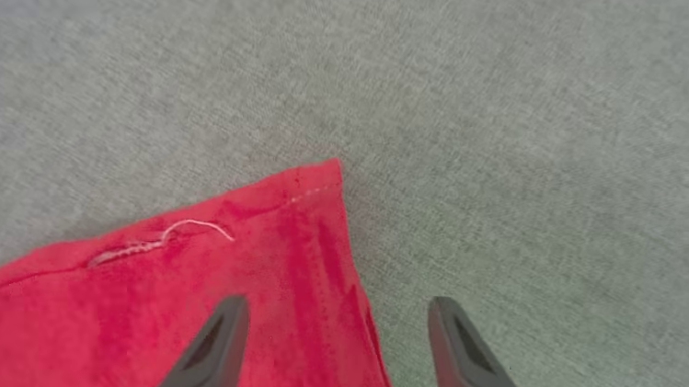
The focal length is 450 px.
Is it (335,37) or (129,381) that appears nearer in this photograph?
(129,381)

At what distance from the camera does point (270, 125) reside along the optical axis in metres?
0.148

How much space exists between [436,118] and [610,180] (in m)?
0.060

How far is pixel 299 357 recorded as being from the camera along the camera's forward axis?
134 millimetres

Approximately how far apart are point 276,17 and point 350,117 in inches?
1.68

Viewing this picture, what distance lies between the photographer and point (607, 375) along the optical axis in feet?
0.457

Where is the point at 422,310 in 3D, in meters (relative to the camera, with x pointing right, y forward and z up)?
(0.024, 0.139, -0.036)

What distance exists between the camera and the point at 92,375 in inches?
5.12

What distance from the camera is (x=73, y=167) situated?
0.143 metres

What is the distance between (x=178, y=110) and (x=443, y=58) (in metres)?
0.088

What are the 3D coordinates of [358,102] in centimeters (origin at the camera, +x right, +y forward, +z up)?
(0.5, 15.1, 2.9)

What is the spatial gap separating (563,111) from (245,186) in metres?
0.107

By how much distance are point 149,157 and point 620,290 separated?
155 millimetres

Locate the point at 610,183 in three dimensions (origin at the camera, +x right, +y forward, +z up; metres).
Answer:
(0.087, 0.152, 0.003)

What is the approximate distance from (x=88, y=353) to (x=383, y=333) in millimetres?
89

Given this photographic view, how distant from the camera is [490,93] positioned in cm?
15.5

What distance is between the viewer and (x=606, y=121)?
15.6 centimetres

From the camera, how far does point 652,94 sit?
0.527 feet

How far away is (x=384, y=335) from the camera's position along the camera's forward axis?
0.450 feet
